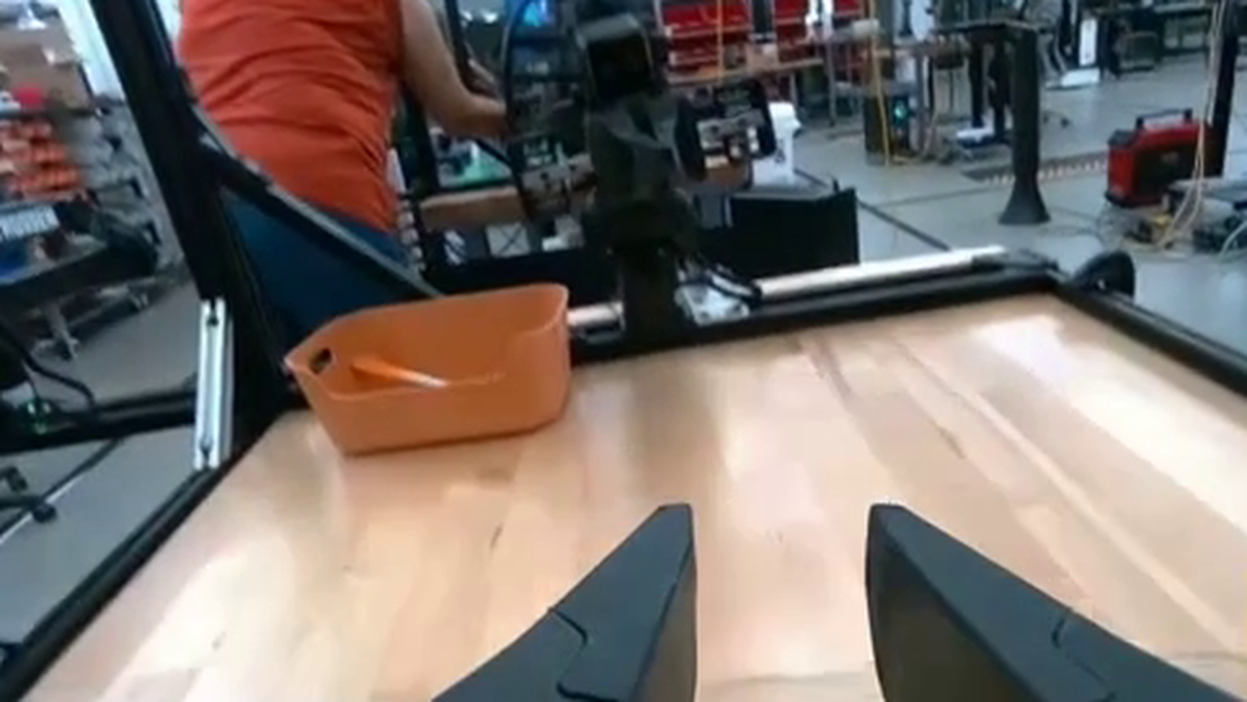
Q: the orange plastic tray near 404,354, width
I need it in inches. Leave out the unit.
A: 7.9
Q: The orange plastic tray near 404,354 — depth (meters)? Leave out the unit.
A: 0.736
